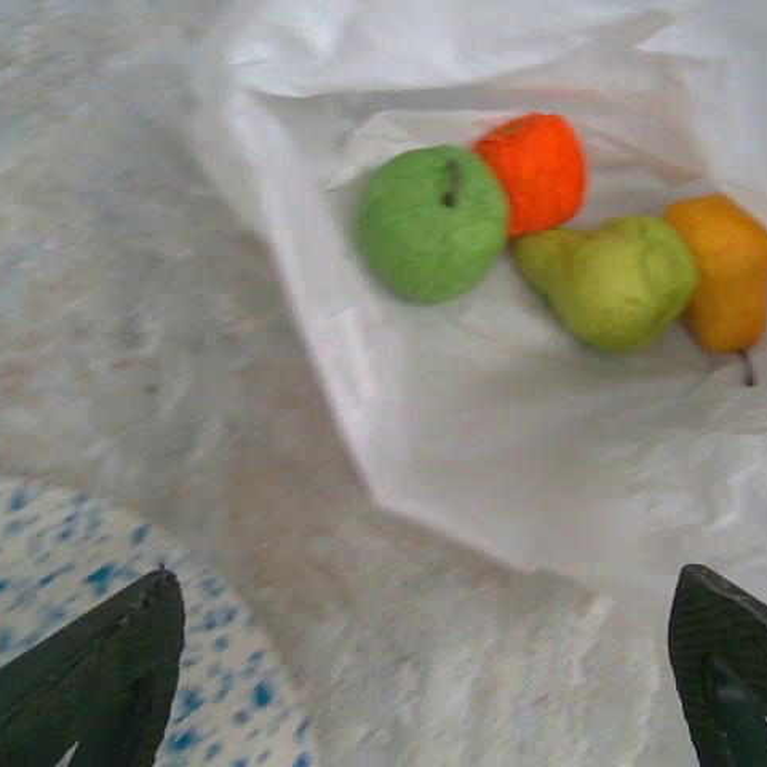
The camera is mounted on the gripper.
For the wrinkled green fruit at (x=617, y=280) and the round speckled plate at (x=13, y=558), the object closer to the fingertips of the gripper is the round speckled plate.
The position of the wrinkled green fruit at (x=617, y=280), relative to the bag at (x=564, y=459) in the camera's left/right, up/down and forward/back directions, is 2.2 centimeters right, 8.2 centimeters up and 0.7 centimeters back.
